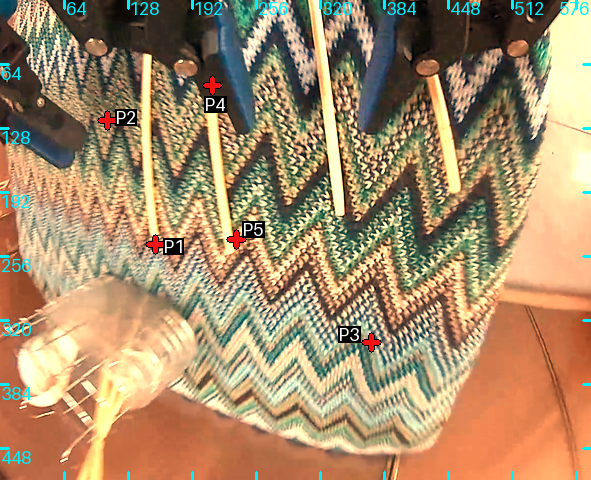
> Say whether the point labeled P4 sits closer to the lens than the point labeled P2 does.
yes
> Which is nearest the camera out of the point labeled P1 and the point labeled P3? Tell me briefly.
The point labeled P3, I think.
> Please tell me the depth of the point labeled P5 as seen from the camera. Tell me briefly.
Roughly 20.3 cm from the viewpoint.
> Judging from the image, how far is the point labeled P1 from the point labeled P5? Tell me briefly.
Estimated: 8.0 cm.
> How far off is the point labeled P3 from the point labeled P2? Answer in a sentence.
I'd say 26.1 cm.
